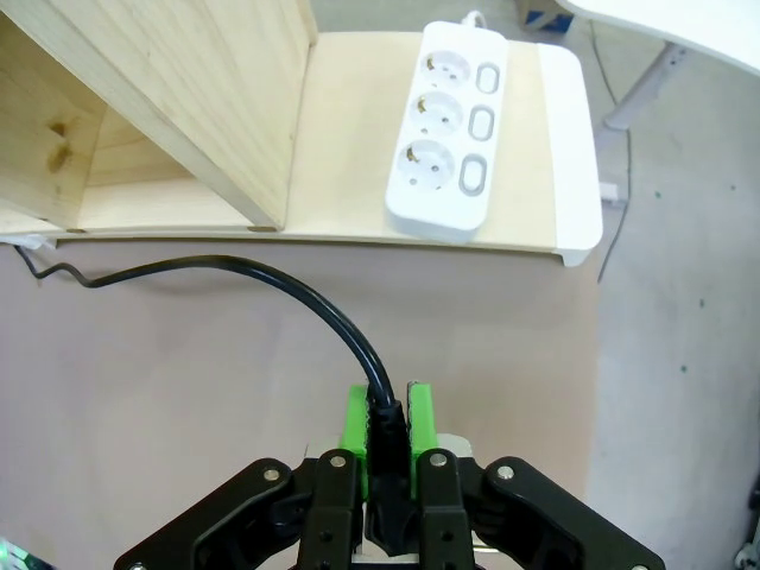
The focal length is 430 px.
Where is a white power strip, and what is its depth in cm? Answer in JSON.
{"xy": [442, 166], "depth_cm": 28.1}
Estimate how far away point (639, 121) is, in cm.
129.8
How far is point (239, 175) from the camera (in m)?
0.22
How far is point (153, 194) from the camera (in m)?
0.31
